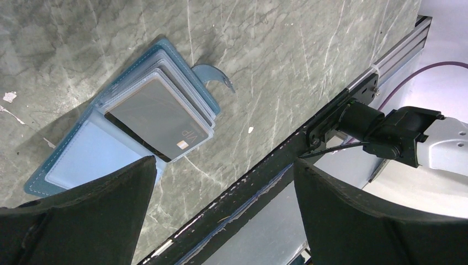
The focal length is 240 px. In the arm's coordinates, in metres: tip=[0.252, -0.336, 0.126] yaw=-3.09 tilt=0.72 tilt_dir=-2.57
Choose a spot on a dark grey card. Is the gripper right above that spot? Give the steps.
Dark grey card: at (152, 112)
Spot straight below the gripper: (166, 111)
Gap right in the picture ≈ -0.012 m
Gap up in the picture ≈ 0.001 m
Picture right, in the arm's axes = (cos(yaw), sin(yaw)) = (cos(-3.09), sin(-3.09)) = (-0.999, -0.052)
Picture up, in the arm's axes = (-sin(yaw), cos(yaw)) = (0.052, -0.999)
Move = gap right × picture right + gap up × picture up = -0.012 × (-0.999, -0.052) + 0.001 × (0.052, -0.999) = (0.012, 0.000) m
Target = tip + move = (0.252, -0.336) + (0.012, 0.000) = (0.264, -0.336) m
Distance to move = √(0.012² + 0.000²) = 0.012 m
Lined up (within 0.02 m)? 0.012 < 0.02, so yes
